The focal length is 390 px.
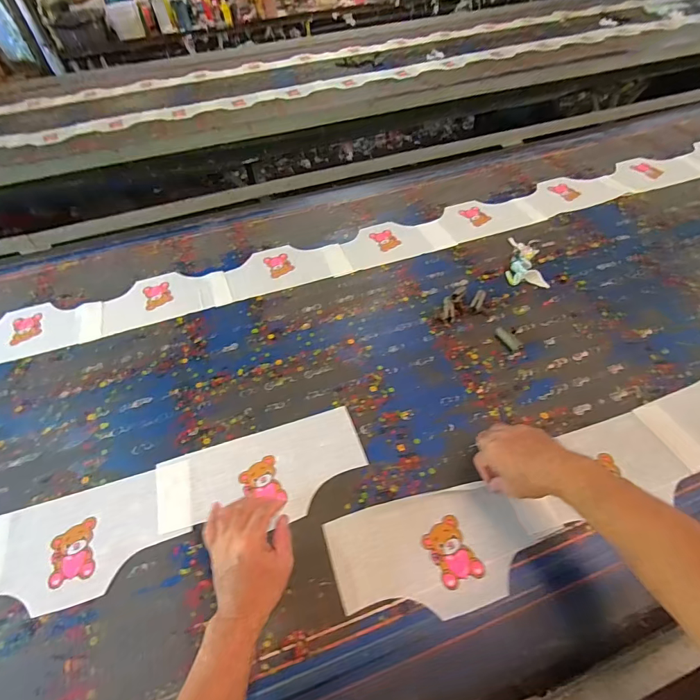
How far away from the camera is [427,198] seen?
115.8 centimetres

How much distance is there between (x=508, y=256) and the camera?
93.4 centimetres

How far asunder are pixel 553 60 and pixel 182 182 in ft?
5.656

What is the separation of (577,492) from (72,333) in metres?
0.980

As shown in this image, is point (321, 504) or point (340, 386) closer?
point (321, 504)

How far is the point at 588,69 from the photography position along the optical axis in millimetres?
1881

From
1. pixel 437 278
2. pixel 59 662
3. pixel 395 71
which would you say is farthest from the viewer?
pixel 395 71

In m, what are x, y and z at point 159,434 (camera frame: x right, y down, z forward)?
(-0.335, 0.153, 0.690)

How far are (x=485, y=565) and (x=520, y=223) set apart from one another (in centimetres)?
84.7

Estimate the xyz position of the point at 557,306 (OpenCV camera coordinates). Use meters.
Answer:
(0.446, -0.090, 0.832)

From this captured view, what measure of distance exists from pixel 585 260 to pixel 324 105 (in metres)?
1.305

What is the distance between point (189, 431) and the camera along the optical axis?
0.687 meters

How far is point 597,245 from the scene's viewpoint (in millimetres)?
953

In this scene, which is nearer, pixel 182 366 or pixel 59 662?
pixel 59 662

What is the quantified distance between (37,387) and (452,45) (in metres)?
2.274

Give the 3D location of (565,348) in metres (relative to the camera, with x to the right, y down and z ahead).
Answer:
(0.420, 0.000, 0.749)

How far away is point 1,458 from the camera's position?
672 mm

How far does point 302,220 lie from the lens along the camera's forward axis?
1116 mm

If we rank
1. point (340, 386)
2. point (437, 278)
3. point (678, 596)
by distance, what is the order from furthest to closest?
point (437, 278), point (340, 386), point (678, 596)

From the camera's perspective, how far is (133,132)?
1645mm

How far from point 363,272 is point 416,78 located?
1.339m

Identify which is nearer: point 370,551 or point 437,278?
point 370,551

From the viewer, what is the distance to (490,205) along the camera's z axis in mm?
1072
